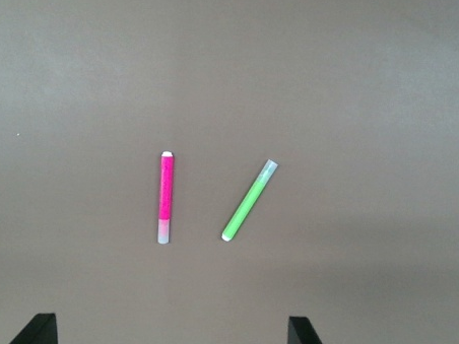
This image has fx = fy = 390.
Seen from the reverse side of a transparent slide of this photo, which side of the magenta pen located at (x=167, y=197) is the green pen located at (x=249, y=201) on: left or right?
left
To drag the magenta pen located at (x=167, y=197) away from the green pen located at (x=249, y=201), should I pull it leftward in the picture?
yes
